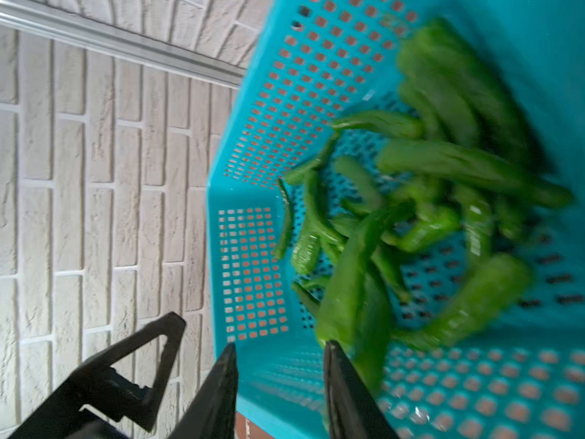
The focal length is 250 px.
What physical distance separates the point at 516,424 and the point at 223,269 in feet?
0.988

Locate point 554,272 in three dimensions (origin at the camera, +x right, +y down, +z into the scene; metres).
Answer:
(0.127, 0.024, 0.125)

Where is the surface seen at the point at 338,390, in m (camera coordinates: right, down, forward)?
(0.013, 0.047, 0.076)

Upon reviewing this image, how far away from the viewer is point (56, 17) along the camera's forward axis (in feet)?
1.311

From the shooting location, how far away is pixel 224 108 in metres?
0.578

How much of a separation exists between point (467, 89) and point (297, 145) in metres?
0.183

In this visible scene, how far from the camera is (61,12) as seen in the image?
0.400m

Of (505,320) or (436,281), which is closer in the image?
(505,320)

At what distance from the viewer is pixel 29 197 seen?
0.410m

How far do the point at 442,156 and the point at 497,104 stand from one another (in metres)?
0.033

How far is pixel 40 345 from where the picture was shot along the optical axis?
0.433 meters

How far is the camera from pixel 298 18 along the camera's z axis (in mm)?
178

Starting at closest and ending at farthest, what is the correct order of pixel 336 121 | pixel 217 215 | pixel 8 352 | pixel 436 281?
pixel 436 281
pixel 336 121
pixel 217 215
pixel 8 352

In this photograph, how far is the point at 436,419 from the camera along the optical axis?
0.387 ft

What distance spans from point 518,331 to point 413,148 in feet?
0.356

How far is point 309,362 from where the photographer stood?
0.238 meters

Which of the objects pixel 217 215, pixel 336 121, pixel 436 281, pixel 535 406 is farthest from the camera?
pixel 217 215

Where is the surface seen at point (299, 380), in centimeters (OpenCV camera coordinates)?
(0.6, 12.5, 21.3)

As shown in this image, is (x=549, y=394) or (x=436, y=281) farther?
(x=436, y=281)

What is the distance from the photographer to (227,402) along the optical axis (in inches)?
3.06

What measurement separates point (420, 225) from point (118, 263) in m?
0.540

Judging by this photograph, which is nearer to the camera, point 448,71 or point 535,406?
point 535,406

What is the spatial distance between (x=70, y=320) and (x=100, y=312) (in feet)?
0.150
